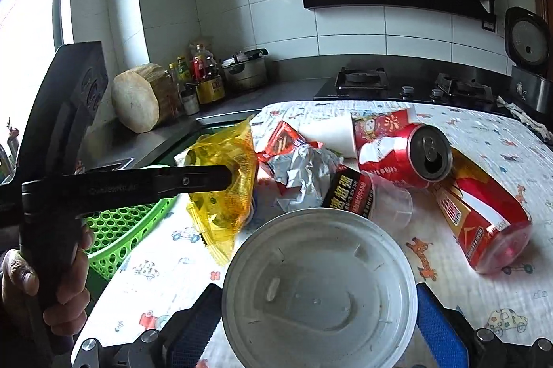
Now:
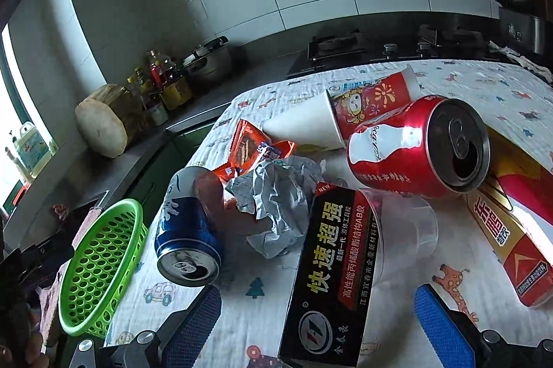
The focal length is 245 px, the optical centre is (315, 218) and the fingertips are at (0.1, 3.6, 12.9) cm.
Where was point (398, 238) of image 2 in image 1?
[385, 206]
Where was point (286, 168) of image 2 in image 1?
[319, 153]
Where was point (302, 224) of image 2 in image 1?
[323, 190]
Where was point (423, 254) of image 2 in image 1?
[401, 224]
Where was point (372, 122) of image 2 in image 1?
[379, 138]
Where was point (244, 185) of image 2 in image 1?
[283, 162]
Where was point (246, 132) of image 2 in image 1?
[285, 130]
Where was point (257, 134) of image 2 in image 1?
[294, 133]
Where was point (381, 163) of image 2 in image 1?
[381, 161]
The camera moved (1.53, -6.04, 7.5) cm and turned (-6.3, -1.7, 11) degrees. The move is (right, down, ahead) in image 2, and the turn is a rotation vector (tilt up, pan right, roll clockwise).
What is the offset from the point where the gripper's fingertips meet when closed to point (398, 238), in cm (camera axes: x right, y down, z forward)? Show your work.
Same point in image 1: (385, 206)
Lens distortion: small
Corrected for the turn = (385, 206) rotated by (6.3, 1.7, -11) degrees = (388, 164)
Shift in y = 164 − 238 = -74 px
Pixels from centre = 164 − 218 = -54 px
Depth = (focal length × move down − pixels from centre × move ahead) ÷ shift = (245 × (-6.04) − (-54) × 7.5) ÷ (-74) = (-1479.8 − (-405)) ÷ (-74) = -1074.8 ÷ (-74) = 14.5 cm
Right of the camera ≈ 5.2 cm
Down from the camera ≈ 1.2 cm
From the fingertips = (right, down, depth) − fingertips = (5.2, 1.2, 14.5) − (0.1, 3.6, 12.9) = (5.1, -2.4, 1.6) cm
Is that point where the fingertips would close? no
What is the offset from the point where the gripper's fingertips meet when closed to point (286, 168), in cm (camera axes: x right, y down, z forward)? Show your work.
Same point in image 1: (319, 153)
Lens distortion: small
Corrected for the turn = (319, 153) rotated by (6.3, 1.7, -11) degrees = (311, 123)
Shift in y = 123 − 168 = -45 px
Pixels from centre = 123 − 218 = -95 px
Depth = (focal length × move down − pixels from centre × move ahead) ÷ shift = (245 × (-6.04) − (-95) × 7.5) ÷ (-45) = (-1479.8 − (-712.5)) ÷ (-45) = -767.3 ÷ (-45) = 17.1 cm
Right of the camera = (x − centre x) × depth ÷ focal length = (286 − 315) × 17.1 ÷ 245 = -2.0 cm
Down from the camera = (y − centre y) × depth ÷ focal length = (168 − 218) × 17.1 ÷ 245 = -3.5 cm
From the fingertips = (right, down, depth) − fingertips = (-2.0, -3.5, 17.1) − (0.1, 3.6, 12.9) = (-2.1, -7.1, 4.2) cm
Is that point where the fingertips would close? no
